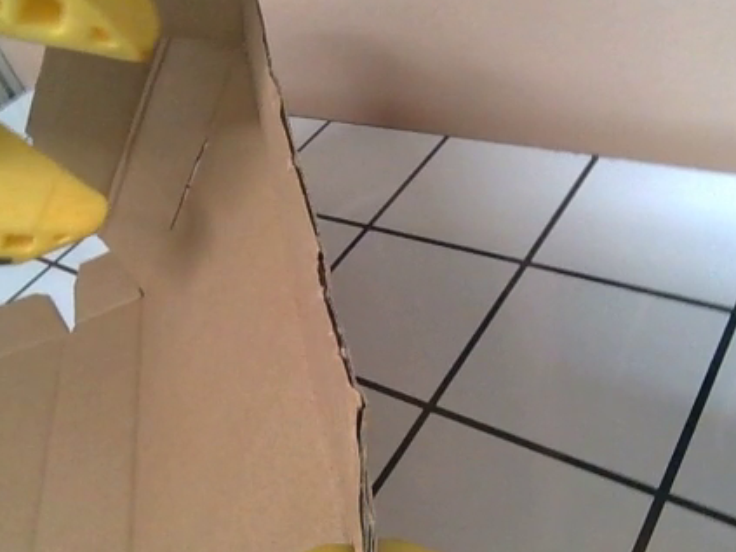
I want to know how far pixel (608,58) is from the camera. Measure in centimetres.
38.5
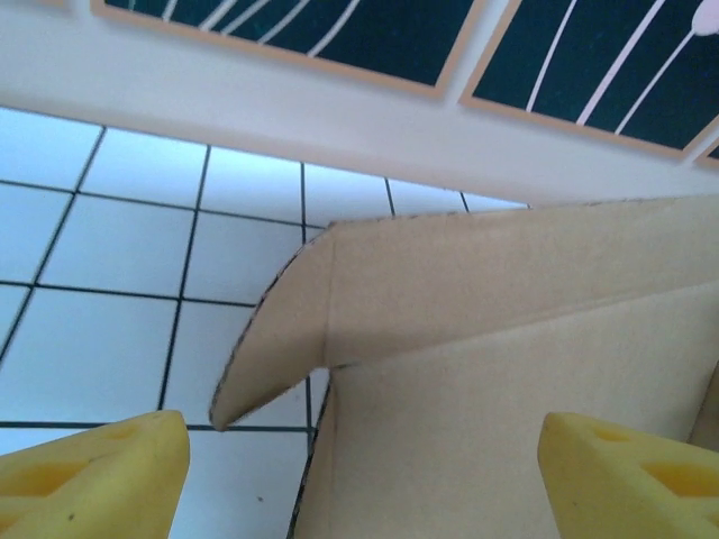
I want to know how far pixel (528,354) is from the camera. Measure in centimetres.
18.5
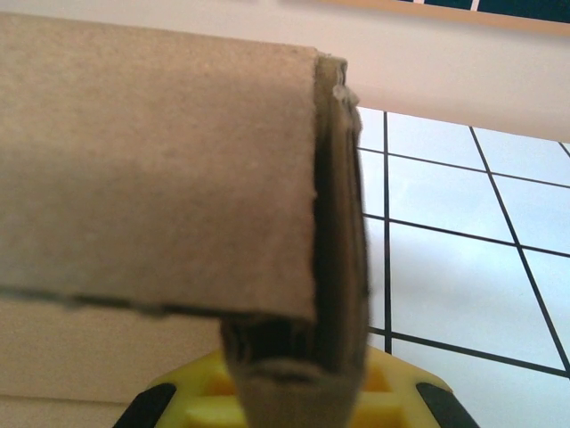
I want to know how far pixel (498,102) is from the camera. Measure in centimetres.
40.0
